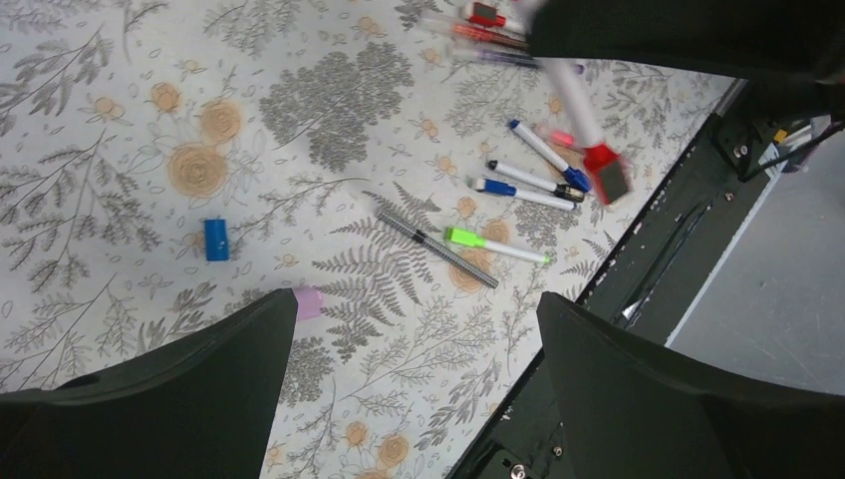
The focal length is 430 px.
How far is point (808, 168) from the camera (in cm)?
54.7
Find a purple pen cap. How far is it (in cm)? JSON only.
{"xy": [309, 296], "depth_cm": 33.2}
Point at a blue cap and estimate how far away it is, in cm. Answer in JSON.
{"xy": [215, 225], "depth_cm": 31.2}
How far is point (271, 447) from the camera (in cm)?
34.5
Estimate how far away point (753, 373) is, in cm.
53.2
